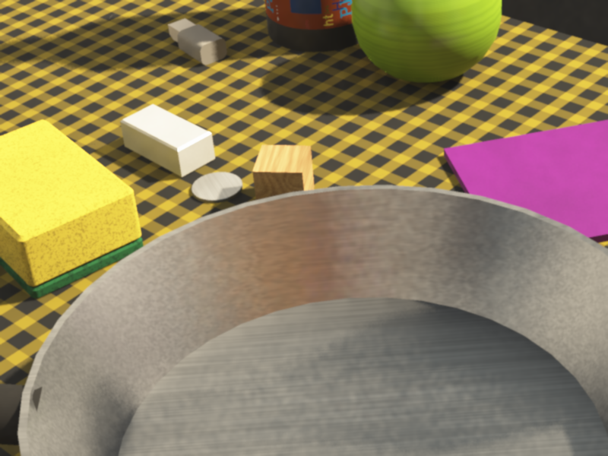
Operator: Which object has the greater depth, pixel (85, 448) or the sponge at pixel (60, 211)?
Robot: It would be the sponge at pixel (60, 211).
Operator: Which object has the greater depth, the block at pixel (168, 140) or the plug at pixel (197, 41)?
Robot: It would be the plug.
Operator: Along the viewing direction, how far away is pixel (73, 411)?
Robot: It's about 472 mm away.
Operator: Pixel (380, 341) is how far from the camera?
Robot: It's 527 mm away.
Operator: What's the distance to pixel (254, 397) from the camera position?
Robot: Pixel (254, 397) sits about 505 mm away.
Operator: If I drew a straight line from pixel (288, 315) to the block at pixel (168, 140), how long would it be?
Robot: Close to 146 mm.
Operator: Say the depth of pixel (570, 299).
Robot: Looks like 507 mm.
